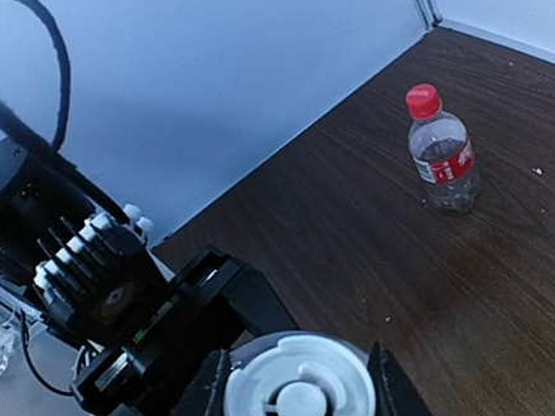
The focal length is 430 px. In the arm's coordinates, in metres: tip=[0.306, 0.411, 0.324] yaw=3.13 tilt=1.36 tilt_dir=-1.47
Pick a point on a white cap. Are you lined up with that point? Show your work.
White cap: pixel (303, 393)
Going straight down, the gripper lands at: (298, 373)
Gap right in the image ≈ 0.007 m
Gap up in the image ≈ -0.011 m
Image right, in the arm's axes = (cos(yaw), sin(yaw)) = (cos(3.13), sin(3.13)) = (-1.000, 0.012)
Image up, in the arm's axes = (-sin(yaw), cos(yaw)) = (-0.012, -1.000)
Move = gap right * image right + gap up * image up = 0.007 * (-1.000, 0.012) + (-0.011) * (-0.012, -1.000) = (-0.007, 0.011) m
Goal = tip + move = (0.306, 0.411) + (-0.007, 0.011) = (0.299, 0.422) m
Distance to move = sqrt((-0.007)^2 + 0.011^2) = 0.013 m
Lined up (within 0.02 m)? 0.013 < 0.02, so yes
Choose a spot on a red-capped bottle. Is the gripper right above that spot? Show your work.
Red-capped bottle: pixel (440, 148)
Going straight down, the gripper lands at: (298, 373)
Gap right in the image ≈ 0.058 m
Gap up in the image ≈ 0.271 m
Image right, in the arm's axes = (cos(yaw), sin(yaw)) = (cos(3.13), sin(3.13)) = (-1.000, 0.012)
Image up, in the arm's axes = (-sin(yaw), cos(yaw)) = (-0.012, -1.000)
Move = gap right * image right + gap up * image up = 0.058 * (-1.000, 0.012) + 0.271 * (-0.012, -1.000) = (-0.061, -0.270) m
Goal = tip + move = (0.306, 0.411) + (-0.061, -0.270) = (0.245, 0.141) m
Distance to move = sqrt((-0.061)^2 + (-0.270)^2) = 0.277 m
Lined up (within 0.02 m)? 0.277 >= 0.02, so no
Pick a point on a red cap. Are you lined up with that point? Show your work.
Red cap: pixel (424, 100)
Going straight down, the gripper lands at: (298, 373)
Gap right in the image ≈ 0.060 m
Gap up in the image ≈ 0.281 m
Image right, in the arm's axes = (cos(yaw), sin(yaw)) = (cos(3.13), sin(3.13)) = (-1.000, 0.012)
Image up, in the arm's axes = (-sin(yaw), cos(yaw)) = (-0.012, -1.000)
Move = gap right * image right + gap up * image up = 0.060 * (-1.000, 0.012) + 0.281 * (-0.012, -1.000) = (-0.063, -0.280) m
Goal = tip + move = (0.306, 0.411) + (-0.063, -0.280) = (0.243, 0.131) m
Distance to move = sqrt((-0.063)^2 + (-0.280)^2) = 0.287 m
Lined up (within 0.02 m)? 0.287 >= 0.02, so no
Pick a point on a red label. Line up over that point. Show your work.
Red label: pixel (452, 169)
Going straight down, the gripper lands at: (298, 373)
Gap right in the image ≈ 0.061 m
Gap up in the image ≈ 0.265 m
Image right, in the arm's axes = (cos(yaw), sin(yaw)) = (cos(3.13), sin(3.13)) = (-1.000, 0.012)
Image up, in the arm's axes = (-sin(yaw), cos(yaw)) = (-0.012, -1.000)
Move = gap right * image right + gap up * image up = 0.061 * (-1.000, 0.012) + 0.265 * (-0.012, -1.000) = (-0.064, -0.264) m
Goal = tip + move = (0.306, 0.411) + (-0.064, -0.264) = (0.242, 0.147) m
Distance to move = sqrt((-0.064)^2 + (-0.264)^2) = 0.272 m
Lined up before the move (within 0.02 m)? 0.272 >= 0.02, so no
